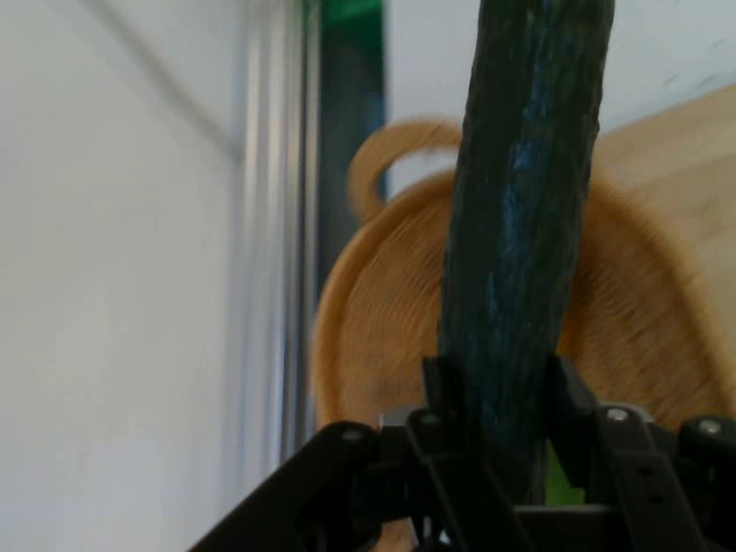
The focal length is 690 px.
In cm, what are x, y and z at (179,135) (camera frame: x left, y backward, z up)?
(17.7, -65.5, 13.1)

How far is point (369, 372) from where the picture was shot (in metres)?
0.531

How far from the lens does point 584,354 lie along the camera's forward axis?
468mm

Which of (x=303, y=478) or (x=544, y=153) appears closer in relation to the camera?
(x=303, y=478)

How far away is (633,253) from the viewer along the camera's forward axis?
0.430m

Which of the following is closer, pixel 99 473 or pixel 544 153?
pixel 544 153

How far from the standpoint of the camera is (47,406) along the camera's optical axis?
0.510m

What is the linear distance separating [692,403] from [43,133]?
0.494 metres

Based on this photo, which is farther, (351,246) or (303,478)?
(351,246)

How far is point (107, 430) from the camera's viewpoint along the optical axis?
21.82 inches

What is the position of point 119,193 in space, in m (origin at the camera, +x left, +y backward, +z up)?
(0.209, -0.587, 0.068)

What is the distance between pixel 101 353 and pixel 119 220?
0.112m

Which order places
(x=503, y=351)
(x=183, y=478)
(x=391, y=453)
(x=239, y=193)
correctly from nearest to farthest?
(x=391, y=453) → (x=503, y=351) → (x=183, y=478) → (x=239, y=193)

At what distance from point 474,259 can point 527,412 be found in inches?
1.51

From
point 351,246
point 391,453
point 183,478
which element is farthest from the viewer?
point 183,478

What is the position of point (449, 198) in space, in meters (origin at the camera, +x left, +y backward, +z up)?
(-0.056, -0.488, 0.054)

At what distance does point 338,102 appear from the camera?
29.55 inches

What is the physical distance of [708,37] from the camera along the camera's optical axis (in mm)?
475

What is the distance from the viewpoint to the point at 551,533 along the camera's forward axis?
0.107 meters

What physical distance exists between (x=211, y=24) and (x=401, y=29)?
0.712 ft

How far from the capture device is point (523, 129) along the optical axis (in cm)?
15.5

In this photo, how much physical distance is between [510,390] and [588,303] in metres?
0.328

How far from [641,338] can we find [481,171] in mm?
328
